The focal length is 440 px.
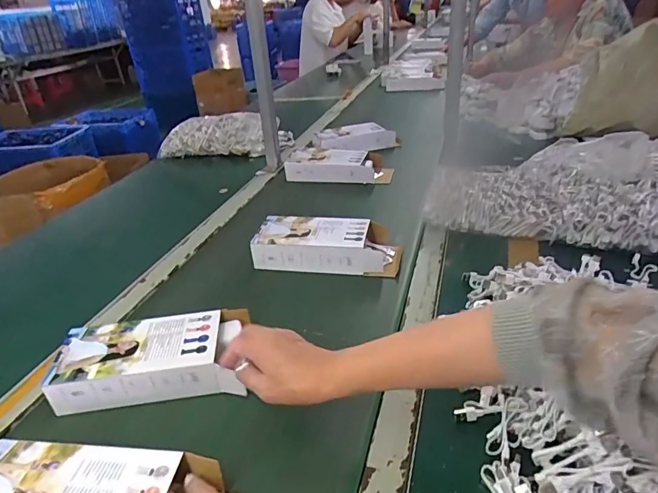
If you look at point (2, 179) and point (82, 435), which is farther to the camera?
point (2, 179)

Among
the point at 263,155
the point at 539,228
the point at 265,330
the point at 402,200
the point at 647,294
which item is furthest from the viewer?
the point at 263,155

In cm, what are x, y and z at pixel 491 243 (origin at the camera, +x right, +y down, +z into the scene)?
(28.5, -0.5, 77.3)

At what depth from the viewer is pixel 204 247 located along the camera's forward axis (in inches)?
32.81

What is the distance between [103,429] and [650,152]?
3.394 feet

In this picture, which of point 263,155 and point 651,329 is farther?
point 263,155

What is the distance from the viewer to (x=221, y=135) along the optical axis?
123.4 cm

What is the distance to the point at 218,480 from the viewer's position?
416 millimetres

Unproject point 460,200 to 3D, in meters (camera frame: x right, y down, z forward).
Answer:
(0.223, -0.078, 0.746)

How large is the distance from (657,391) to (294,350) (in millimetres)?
283

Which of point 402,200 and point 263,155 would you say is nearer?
point 402,200

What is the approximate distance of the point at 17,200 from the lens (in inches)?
73.16

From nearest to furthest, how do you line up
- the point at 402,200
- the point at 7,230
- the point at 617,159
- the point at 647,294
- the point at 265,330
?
the point at 647,294
the point at 265,330
the point at 617,159
the point at 402,200
the point at 7,230

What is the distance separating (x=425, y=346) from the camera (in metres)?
0.374

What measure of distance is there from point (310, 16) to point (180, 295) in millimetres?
2316

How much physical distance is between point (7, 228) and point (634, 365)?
232.4 centimetres

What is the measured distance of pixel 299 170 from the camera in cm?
105.3

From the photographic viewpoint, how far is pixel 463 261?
2.639 feet

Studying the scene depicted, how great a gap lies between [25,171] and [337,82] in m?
1.624

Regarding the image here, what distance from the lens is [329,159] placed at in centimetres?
104.5

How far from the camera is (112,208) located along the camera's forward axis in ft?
3.346

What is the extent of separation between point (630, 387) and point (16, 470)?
499 millimetres

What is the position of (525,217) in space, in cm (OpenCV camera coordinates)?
(32.1, -4.7, 72.0)
